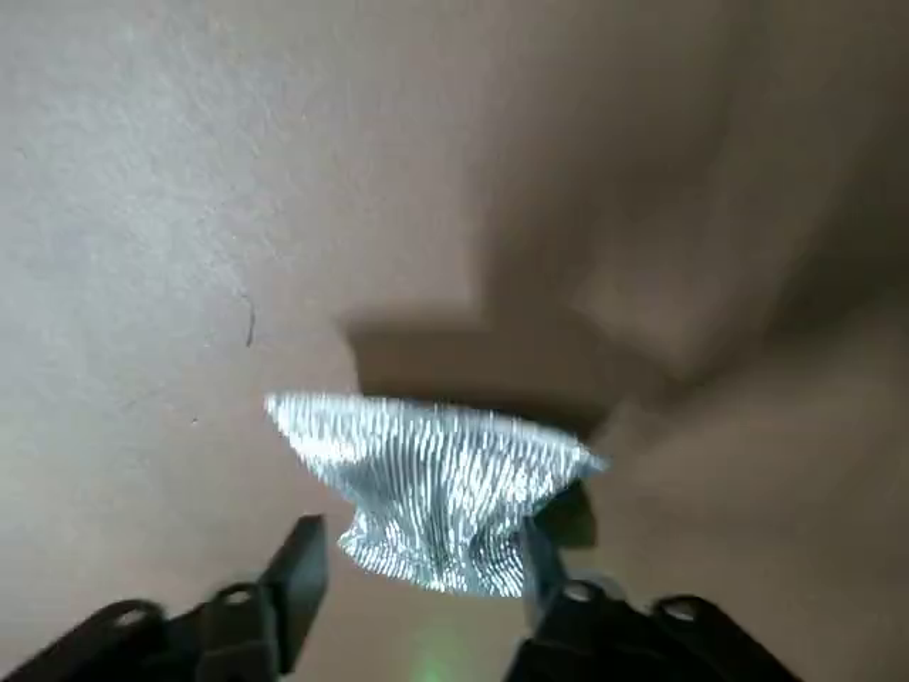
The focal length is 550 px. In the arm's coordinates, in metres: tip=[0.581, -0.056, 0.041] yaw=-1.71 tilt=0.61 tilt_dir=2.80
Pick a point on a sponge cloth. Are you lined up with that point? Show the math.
Sponge cloth: at (441, 476)
Where the gripper would land if lowered straight down: (426, 533)
Offset right in the image ≈ 0.004 m
Offset up in the image ≈ 0.022 m
Image right, in the arm's axes = (cos(yaw), sin(yaw)) = (cos(-1.71), sin(-1.71)) = (-0.139, -0.990)
Image up, in the arm's axes = (-sin(yaw), cos(yaw)) = (0.990, -0.139)
Move = offset right * image right + offset up * image up = 0.004 * (-0.139, -0.990) + 0.022 * (0.990, -0.139) = (0.021, -0.007) m
Target = tip + move = (0.581, -0.056) + (0.021, -0.007) = (0.602, -0.063) m
Distance to move = sqrt(0.021^2 + (-0.007)^2) = 0.022 m
Lined up (within 0.02 m)? 0.022 >= 0.02, so no
